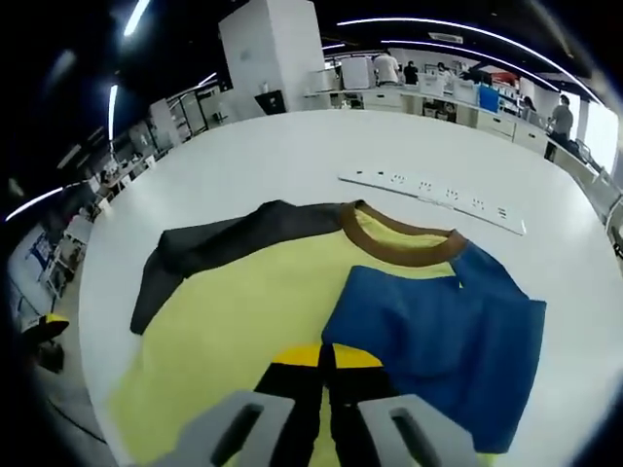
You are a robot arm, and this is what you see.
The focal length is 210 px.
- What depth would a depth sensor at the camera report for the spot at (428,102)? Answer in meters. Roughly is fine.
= 3.01
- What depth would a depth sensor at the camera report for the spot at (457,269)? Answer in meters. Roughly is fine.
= 0.16
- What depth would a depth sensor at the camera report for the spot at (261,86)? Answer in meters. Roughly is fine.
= 1.95
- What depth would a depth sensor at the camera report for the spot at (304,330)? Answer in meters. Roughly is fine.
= 0.15
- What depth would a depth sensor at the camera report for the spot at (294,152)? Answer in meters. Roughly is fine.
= 0.43
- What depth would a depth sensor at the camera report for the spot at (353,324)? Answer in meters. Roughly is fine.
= 0.13
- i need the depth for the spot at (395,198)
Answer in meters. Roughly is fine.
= 0.26
